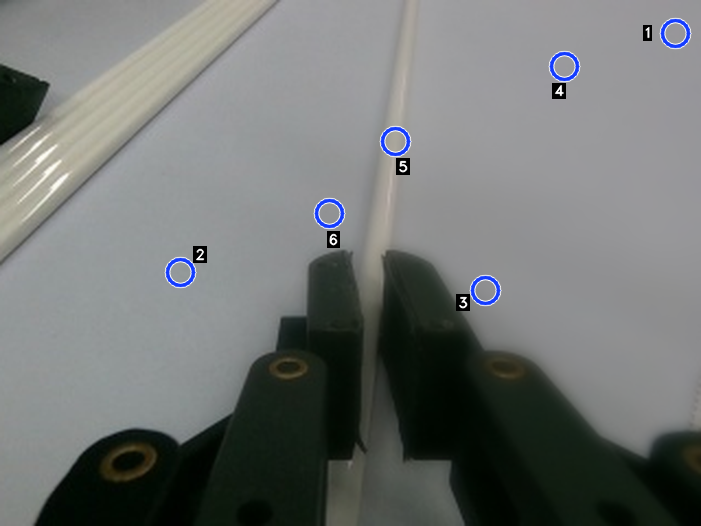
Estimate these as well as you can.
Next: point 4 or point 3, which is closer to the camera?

point 3

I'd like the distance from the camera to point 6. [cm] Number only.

12.9

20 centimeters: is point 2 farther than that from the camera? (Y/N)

N

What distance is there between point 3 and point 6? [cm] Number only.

4.5

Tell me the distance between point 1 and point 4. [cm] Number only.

4.6

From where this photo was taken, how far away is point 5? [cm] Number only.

14.3

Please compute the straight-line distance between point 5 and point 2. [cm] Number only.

7.3

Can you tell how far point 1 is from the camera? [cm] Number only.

17.2

